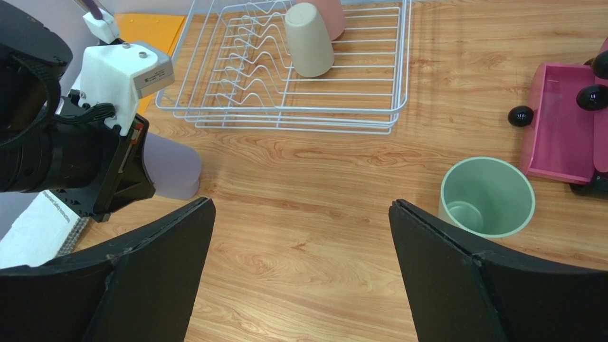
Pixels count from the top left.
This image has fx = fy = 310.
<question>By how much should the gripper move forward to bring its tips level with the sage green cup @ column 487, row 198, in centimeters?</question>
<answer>About 14.0 cm.</answer>
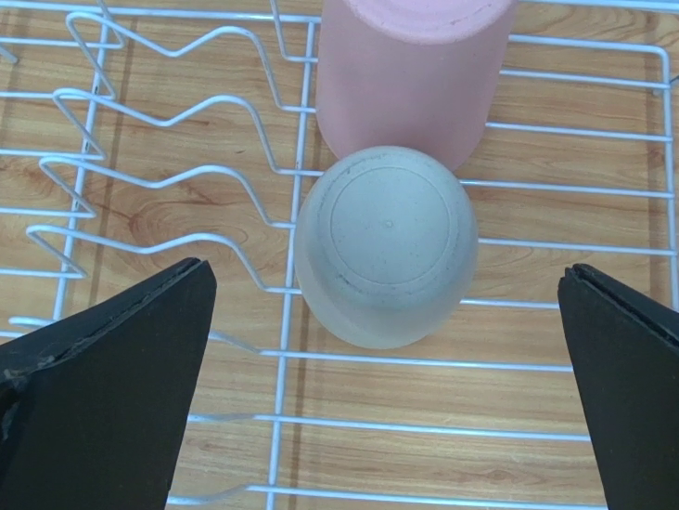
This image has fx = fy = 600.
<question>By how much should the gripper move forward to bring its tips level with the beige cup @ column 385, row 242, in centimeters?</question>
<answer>About 2.7 cm.</answer>
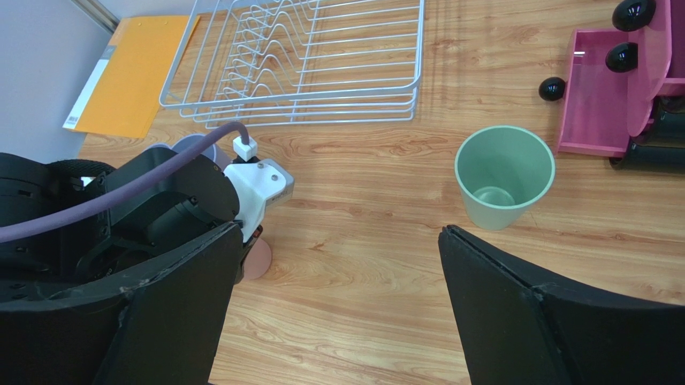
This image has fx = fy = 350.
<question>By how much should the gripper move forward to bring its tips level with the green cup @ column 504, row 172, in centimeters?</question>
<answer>About 19.5 cm.</answer>
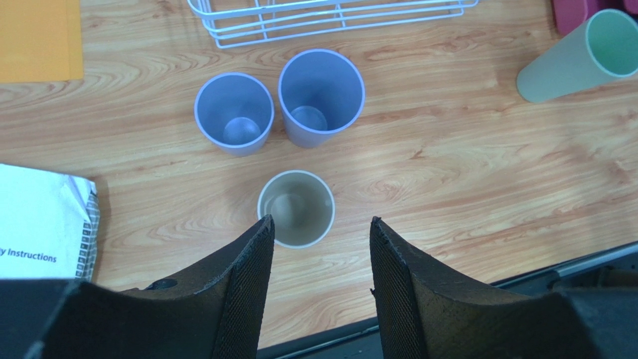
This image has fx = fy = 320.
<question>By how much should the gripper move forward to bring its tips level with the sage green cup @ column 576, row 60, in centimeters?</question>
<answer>About 29.9 cm.</answer>
